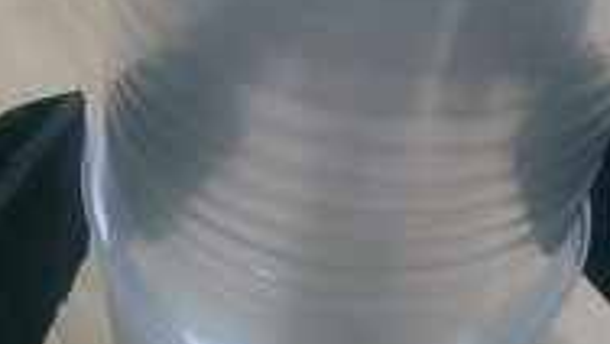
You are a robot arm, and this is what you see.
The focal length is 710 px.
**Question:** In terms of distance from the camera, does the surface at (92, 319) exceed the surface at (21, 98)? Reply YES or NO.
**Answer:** NO

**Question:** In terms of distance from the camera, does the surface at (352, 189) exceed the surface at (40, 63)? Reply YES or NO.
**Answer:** NO

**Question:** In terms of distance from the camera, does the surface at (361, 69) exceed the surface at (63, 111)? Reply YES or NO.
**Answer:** NO

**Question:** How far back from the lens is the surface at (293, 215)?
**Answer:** 7.4 cm

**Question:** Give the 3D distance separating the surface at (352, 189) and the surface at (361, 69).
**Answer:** 1.3 cm

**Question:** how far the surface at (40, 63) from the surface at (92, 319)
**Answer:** 9.8 cm

